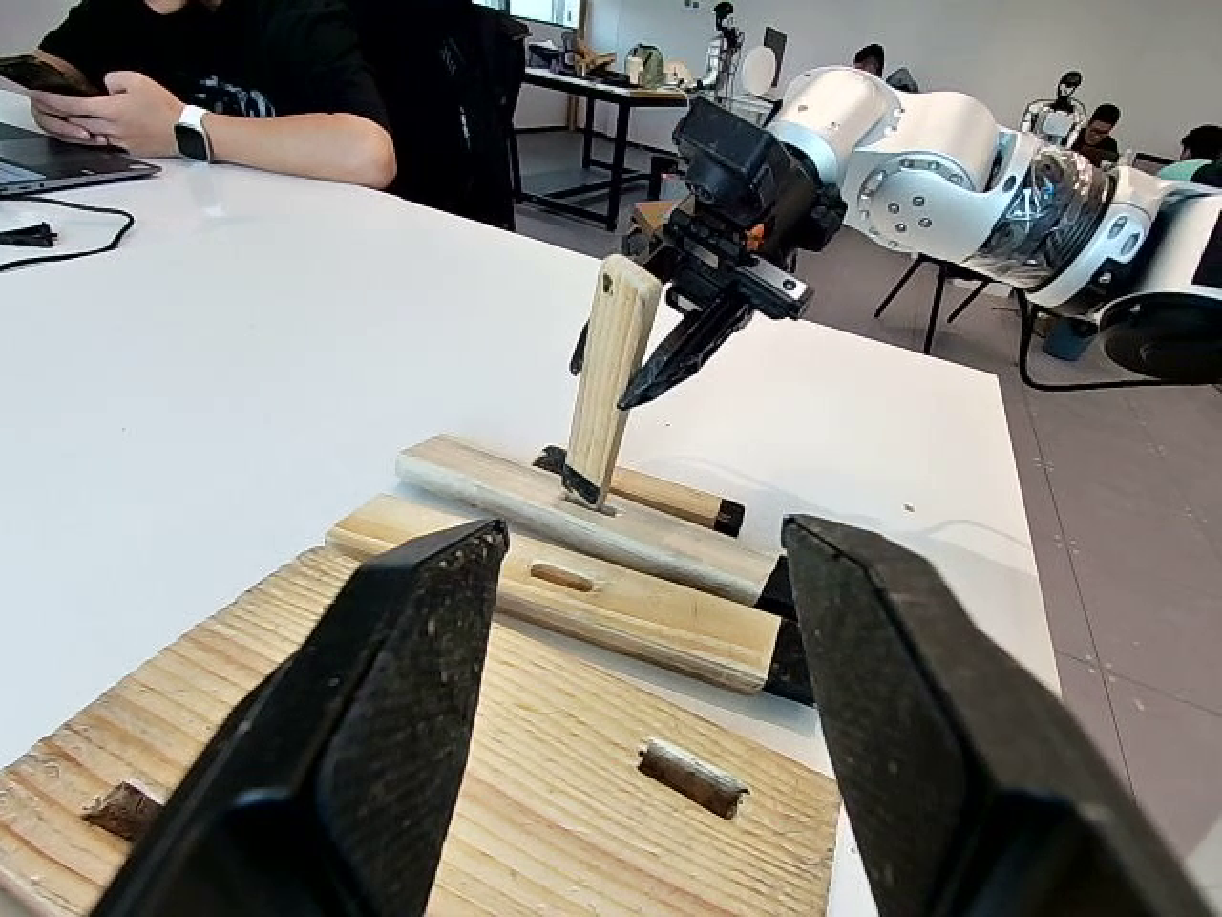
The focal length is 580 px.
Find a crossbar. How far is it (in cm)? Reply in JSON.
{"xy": [611, 373], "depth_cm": 26.5}
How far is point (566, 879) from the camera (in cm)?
17.3
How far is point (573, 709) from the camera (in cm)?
21.8
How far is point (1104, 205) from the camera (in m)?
0.270
